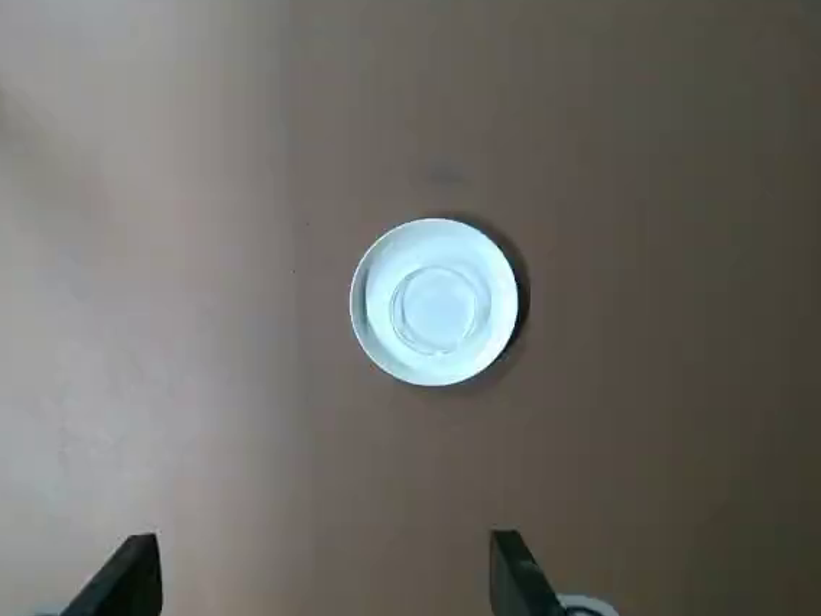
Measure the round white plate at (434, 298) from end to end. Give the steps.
Actual span ≈ 18.5 cm
Opposite edges: (350, 302), (518, 302)
Span in pixels = 518 - 350 = 168 px
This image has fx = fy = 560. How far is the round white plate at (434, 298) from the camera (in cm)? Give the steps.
Depth = focal length * actual span / span in pixels = 560 * 18.5 / 168 = 61.7 cm
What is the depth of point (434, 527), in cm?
66.7
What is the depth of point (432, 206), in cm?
62.3
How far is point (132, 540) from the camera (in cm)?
13.5
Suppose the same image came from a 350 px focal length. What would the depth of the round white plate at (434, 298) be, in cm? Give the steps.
Depth = focal length * actual span / span in pixels = 350 * 18.5 / 168 = 38.5 cm
